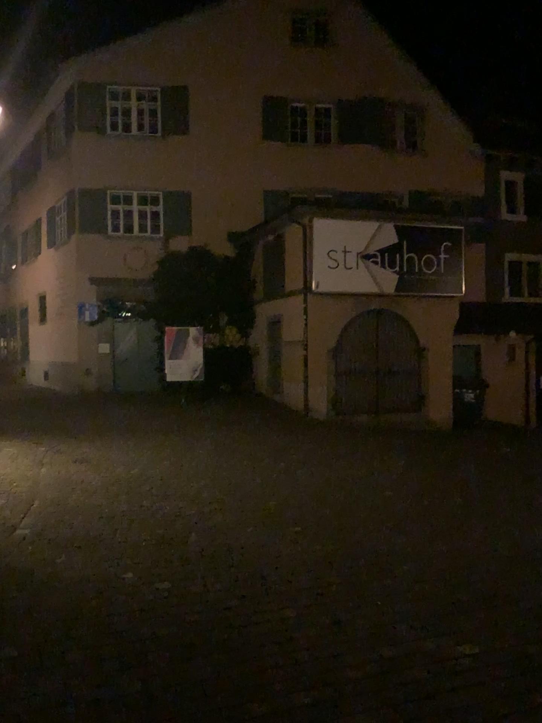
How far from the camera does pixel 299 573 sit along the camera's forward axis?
3.94m

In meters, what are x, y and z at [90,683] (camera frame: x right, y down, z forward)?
(-0.77, 1.41, 2.56)

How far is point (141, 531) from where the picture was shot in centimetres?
458

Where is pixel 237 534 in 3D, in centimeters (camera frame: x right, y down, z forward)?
(-25, 140, 468)

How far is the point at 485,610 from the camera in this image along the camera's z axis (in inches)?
138

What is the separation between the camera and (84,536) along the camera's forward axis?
4383 mm

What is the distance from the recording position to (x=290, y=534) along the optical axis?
187 inches

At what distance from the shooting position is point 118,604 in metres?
3.34

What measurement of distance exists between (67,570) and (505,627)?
2609mm

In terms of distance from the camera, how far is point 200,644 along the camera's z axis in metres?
2.95

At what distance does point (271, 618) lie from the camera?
327 centimetres

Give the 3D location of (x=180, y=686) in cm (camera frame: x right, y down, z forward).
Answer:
(-38, 142, 257)

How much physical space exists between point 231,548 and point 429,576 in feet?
4.54

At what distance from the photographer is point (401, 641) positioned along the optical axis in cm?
308

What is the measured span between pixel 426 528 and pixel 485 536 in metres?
0.46
